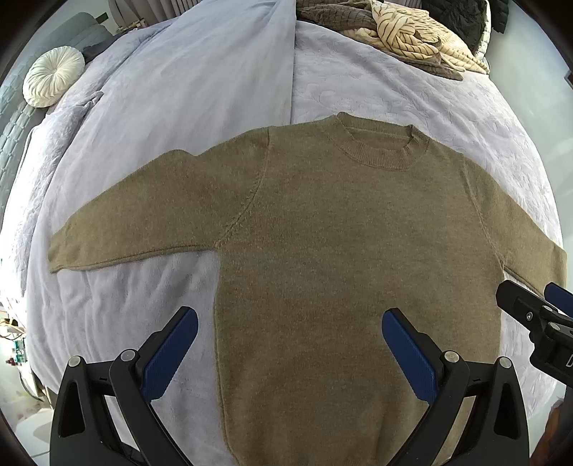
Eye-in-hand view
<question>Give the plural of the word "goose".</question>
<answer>Geese</answer>
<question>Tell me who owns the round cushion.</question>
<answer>I can't tell who owns the round cushion from a photo.</answer>
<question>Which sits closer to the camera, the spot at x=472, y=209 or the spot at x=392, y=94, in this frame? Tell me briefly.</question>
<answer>Closer: the spot at x=472, y=209</answer>
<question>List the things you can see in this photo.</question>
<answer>There is a long-sleeved top, a round pleated cushion, some bundled fabrics, a pale bed cover and black gripper parts with blue pads.</answer>
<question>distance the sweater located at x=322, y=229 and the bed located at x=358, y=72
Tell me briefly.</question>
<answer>Around 0.341 metres, point to point.</answer>
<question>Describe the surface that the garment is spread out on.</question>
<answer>It is spread out on a bed with a pale greyish, slightly wrinkled cover.</answer>
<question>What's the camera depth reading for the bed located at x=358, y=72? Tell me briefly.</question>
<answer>Approximately 0.322 metres.</answer>
